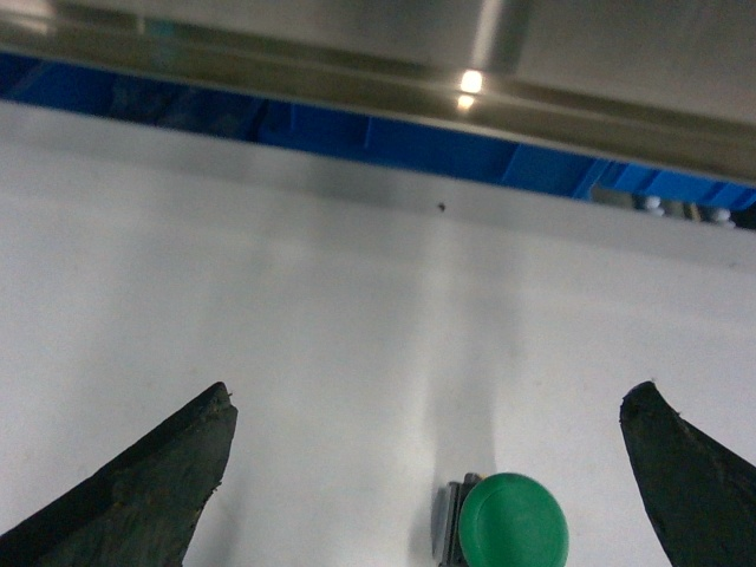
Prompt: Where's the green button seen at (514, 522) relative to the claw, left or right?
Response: right

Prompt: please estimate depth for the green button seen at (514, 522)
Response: 6.3 inches

